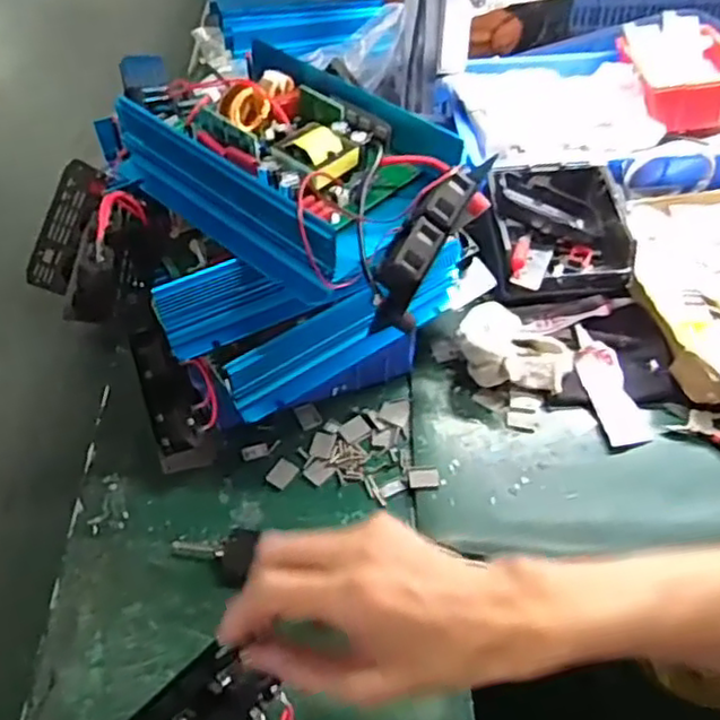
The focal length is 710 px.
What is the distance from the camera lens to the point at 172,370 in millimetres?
560

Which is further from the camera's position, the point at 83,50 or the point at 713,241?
the point at 83,50

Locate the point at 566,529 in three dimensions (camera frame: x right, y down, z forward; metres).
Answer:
(0.158, 0.130, 0.560)

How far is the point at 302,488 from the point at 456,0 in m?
0.535

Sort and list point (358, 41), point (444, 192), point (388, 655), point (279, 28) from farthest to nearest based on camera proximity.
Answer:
point (279, 28) > point (358, 41) > point (444, 192) > point (388, 655)

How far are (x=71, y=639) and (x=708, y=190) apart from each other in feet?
2.357

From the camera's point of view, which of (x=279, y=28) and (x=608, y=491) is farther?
(x=279, y=28)

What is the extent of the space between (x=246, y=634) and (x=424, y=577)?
0.089 meters

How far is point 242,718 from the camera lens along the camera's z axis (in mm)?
451

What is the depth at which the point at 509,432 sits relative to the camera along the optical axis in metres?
0.619

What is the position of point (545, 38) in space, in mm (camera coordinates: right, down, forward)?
(371, -648, 1439)

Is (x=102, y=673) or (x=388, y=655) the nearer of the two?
(x=388, y=655)

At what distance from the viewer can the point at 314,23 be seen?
0.911m

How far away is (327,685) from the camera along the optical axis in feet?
1.143

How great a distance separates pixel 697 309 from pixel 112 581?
54.7cm

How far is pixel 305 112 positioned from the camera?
0.554 metres

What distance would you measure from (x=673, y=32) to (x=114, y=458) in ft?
2.411

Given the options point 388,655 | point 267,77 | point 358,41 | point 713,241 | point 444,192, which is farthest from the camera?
point 358,41

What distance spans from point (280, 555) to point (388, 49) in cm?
63.2

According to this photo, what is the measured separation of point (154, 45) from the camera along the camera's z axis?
114.3cm

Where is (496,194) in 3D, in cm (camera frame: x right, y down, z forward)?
(12.8, -15.7, 67.7)

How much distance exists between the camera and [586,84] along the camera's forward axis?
0.789 metres

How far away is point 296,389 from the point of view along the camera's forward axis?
0.551 metres
